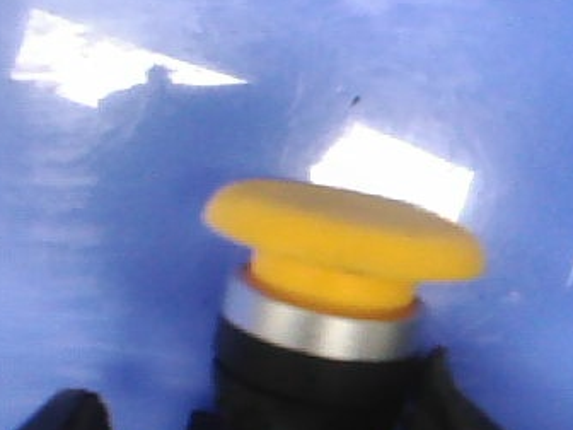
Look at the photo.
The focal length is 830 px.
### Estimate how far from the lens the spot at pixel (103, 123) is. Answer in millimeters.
Approximately 131 millimeters.

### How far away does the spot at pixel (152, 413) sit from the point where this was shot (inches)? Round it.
It's 5 inches away.

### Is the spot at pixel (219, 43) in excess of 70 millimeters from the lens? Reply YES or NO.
YES

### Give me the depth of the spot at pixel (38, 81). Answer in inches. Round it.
The spot at pixel (38, 81) sits about 5 inches away.

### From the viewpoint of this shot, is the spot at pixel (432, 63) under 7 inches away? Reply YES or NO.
YES

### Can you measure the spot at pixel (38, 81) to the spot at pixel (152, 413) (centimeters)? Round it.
It comes to 6 centimeters.

